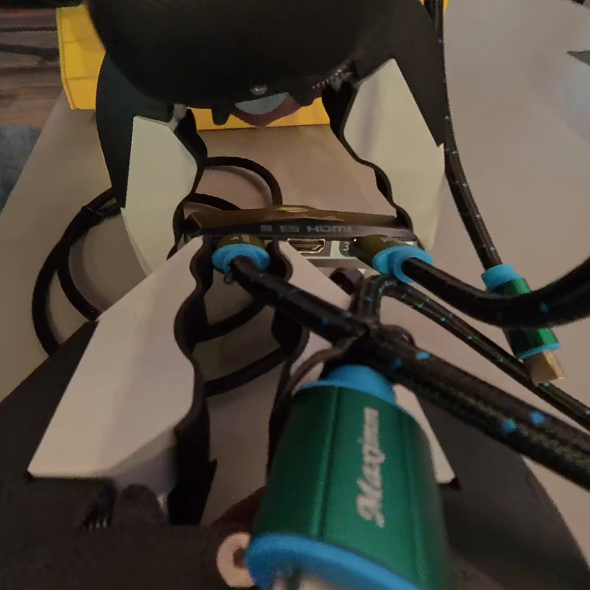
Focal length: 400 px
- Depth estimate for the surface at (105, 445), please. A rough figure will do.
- 6 cm
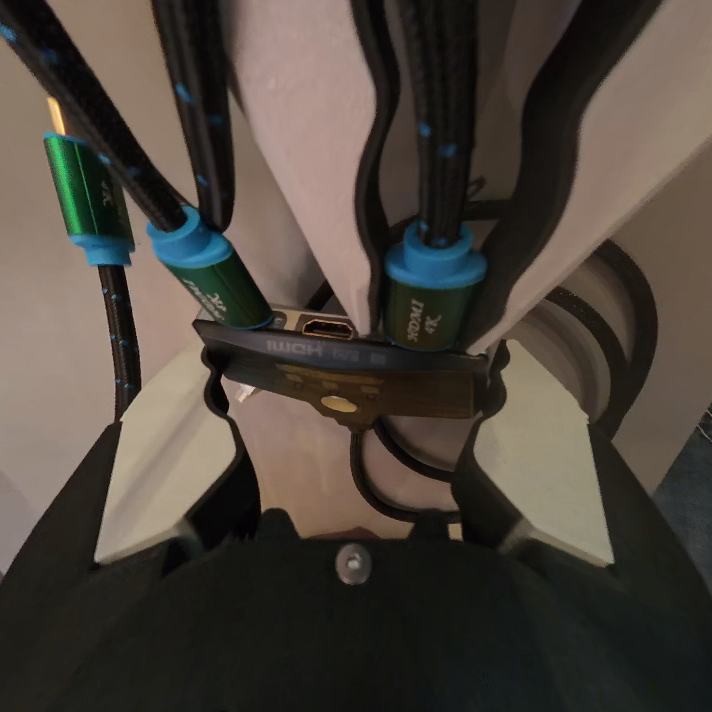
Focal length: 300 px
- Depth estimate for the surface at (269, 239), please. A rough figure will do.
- 14 cm
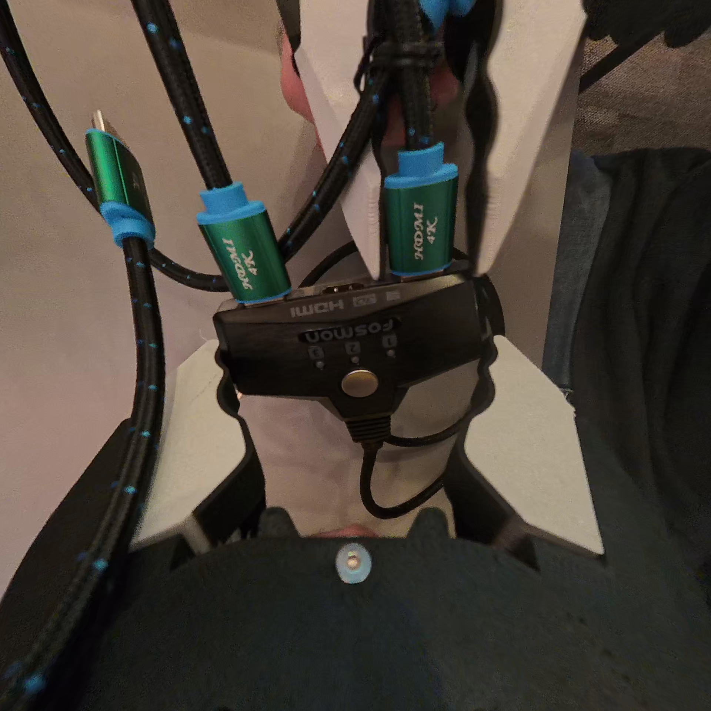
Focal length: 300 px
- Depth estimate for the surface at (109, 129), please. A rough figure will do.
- 9 cm
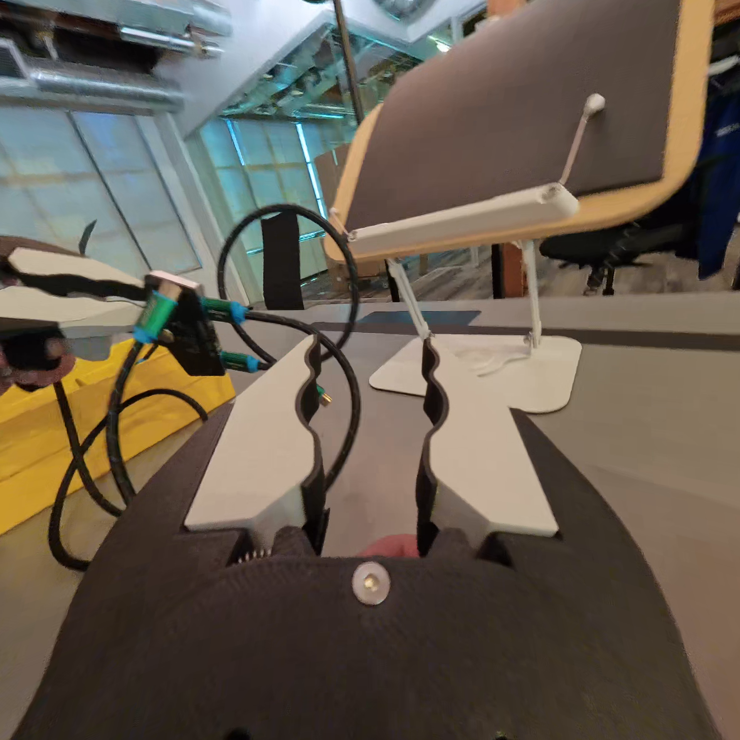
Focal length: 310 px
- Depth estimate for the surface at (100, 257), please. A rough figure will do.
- 400 cm
